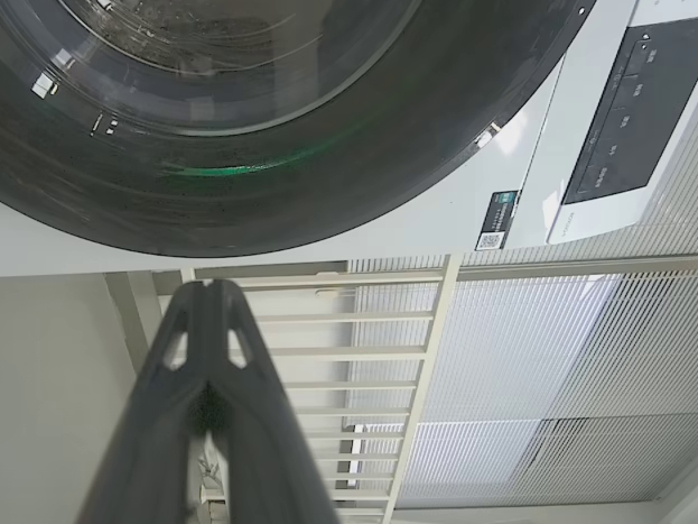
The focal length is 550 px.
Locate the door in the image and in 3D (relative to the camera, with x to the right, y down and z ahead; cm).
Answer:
(206, 17), at (-9.5, -17.1, 35.5)

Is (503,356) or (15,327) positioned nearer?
(15,327)

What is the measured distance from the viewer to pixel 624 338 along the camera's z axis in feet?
6.767

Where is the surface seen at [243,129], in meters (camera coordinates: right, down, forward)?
(-0.072, -0.092, 0.373)

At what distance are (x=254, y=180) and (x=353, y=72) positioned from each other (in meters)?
0.100

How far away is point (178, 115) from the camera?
382 millimetres

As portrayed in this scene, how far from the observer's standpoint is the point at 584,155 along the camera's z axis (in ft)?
1.564

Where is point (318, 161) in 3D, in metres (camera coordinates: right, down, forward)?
(-0.020, -0.070, 0.385)

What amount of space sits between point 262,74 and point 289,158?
64mm

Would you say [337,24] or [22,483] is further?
[22,483]

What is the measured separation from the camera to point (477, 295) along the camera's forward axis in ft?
6.012

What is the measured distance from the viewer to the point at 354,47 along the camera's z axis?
14.24 inches

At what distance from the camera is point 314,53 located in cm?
36.7

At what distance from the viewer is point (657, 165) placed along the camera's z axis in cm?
51.5

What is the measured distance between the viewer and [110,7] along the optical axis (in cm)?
34.1

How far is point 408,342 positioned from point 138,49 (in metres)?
1.587

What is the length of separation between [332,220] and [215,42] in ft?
0.507

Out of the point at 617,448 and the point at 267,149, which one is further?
the point at 617,448
